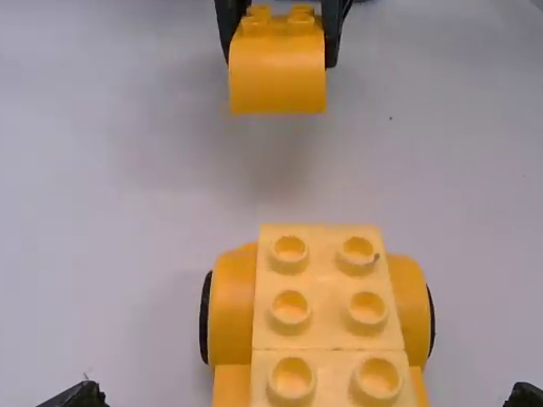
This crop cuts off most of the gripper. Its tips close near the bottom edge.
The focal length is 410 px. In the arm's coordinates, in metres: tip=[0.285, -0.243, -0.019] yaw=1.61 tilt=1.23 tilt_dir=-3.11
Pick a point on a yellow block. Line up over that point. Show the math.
Yellow block: at (275, 60)
Spot straight below the gripper: (302, 406)
Gap right in the image ≈ -0.008 m
Gap up in the image ≈ 0.100 m
Image right, in the arm's axes = (cos(yaw), sin(yaw)) = (cos(1.61), sin(1.61)) = (-0.039, 0.999)
Image up, in the arm's axes = (-sin(yaw), cos(yaw)) = (-0.999, -0.039)
Move = gap right × image right + gap up × image up = -0.008 × (-0.039, 0.999) + 0.100 × (-0.999, -0.039) = (-0.100, -0.012) m
Target = tip + move = (0.285, -0.243) + (-0.100, -0.012) = (0.185, -0.255) m
Distance to move = √((-0.100)² + (-0.012)²) = 0.101 m
Lined up before the move (within 0.02 m)? 0.101 ≥ 0.02, so no
